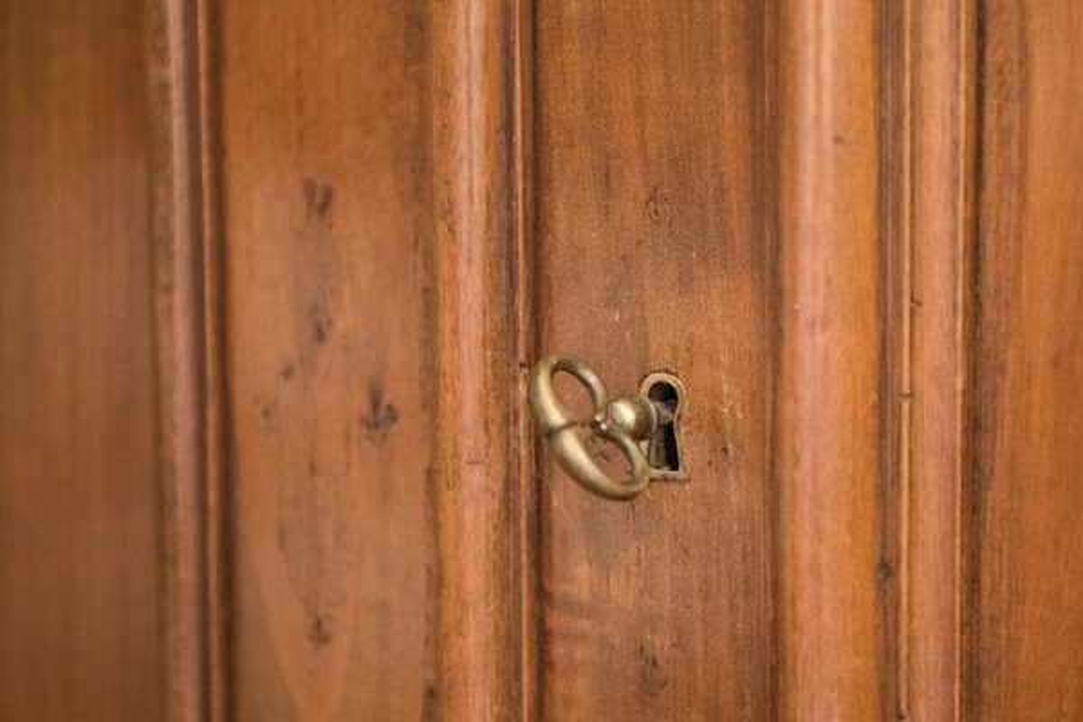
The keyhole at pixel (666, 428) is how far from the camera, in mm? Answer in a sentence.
The z-distance from the camera to the keyhole at pixel (666, 428) is 419 mm.
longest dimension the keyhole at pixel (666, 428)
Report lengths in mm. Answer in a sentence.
The actual length of the keyhole at pixel (666, 428) is close to 24 mm.
